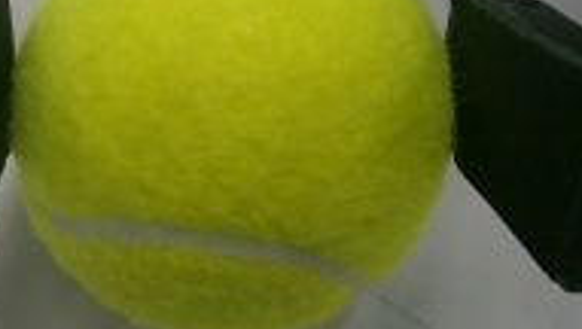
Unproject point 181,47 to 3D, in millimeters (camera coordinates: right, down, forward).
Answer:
(-11, -12, 68)

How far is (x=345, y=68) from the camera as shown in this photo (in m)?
0.071

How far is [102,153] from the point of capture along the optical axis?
6.9cm

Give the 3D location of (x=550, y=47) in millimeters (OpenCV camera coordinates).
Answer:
(32, -15, 87)

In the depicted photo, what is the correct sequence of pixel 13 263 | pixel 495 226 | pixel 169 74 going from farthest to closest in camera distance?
pixel 495 226
pixel 13 263
pixel 169 74

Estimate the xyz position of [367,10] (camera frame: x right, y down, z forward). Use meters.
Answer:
(0.008, -0.017, 0.075)

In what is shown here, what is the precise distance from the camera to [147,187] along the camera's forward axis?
0.069 meters

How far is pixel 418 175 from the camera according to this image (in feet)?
0.265

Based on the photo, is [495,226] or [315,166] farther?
[495,226]

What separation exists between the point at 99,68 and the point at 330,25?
0.083 feet

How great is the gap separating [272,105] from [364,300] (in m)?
0.084

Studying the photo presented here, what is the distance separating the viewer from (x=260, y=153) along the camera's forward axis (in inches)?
2.71

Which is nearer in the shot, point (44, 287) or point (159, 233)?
point (159, 233)

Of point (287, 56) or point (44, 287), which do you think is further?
point (44, 287)

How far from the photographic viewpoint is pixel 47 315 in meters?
0.121

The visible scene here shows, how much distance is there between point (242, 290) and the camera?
3.01 inches

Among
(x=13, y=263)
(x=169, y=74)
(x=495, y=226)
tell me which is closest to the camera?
(x=169, y=74)

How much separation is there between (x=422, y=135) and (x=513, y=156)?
2.1cm

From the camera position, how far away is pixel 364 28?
0.074 m

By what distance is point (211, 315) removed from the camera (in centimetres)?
8.0

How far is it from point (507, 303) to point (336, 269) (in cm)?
8.8

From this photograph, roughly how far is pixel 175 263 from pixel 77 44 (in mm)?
27
